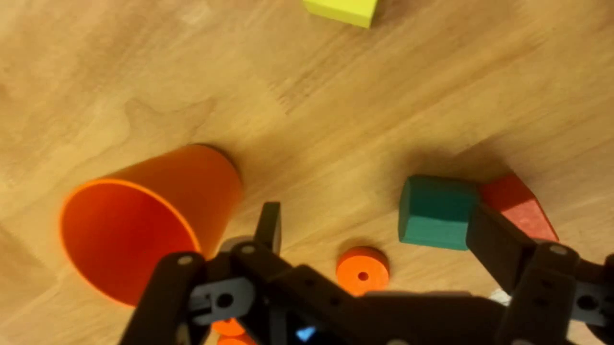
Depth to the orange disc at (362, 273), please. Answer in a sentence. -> Its depth is about 0.248 metres.
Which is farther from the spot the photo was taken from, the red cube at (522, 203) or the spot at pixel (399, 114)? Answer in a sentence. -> The spot at pixel (399, 114) is the more distant one.
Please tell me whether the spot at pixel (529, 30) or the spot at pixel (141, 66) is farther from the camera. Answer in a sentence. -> The farther one is the spot at pixel (141, 66).
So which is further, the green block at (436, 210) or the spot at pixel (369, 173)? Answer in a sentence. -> My answer is the spot at pixel (369, 173).
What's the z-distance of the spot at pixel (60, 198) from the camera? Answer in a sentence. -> The camera is 0.280 metres from the spot at pixel (60, 198).
